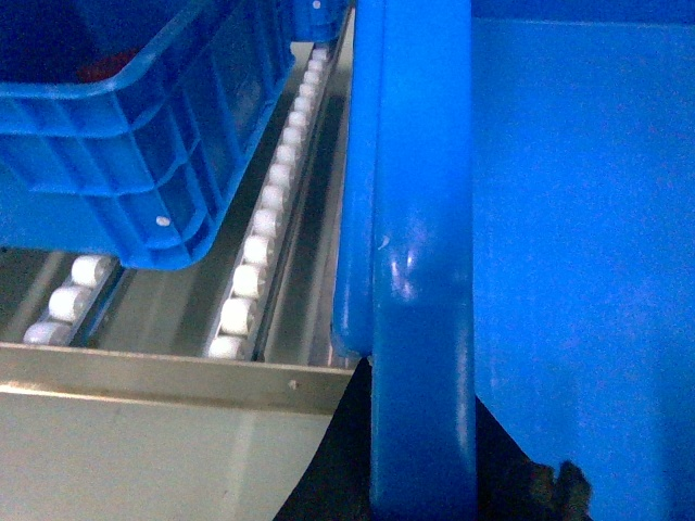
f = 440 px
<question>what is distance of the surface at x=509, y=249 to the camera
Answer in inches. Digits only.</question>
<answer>9.1</answer>
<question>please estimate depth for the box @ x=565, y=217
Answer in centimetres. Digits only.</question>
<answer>23.7</answer>
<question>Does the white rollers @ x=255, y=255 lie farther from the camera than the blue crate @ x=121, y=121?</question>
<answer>Yes</answer>
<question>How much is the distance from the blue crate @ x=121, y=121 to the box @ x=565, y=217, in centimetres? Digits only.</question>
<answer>26.8</answer>
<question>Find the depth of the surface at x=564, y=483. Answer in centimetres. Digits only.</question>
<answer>6.0</answer>
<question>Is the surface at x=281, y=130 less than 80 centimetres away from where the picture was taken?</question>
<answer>Yes</answer>
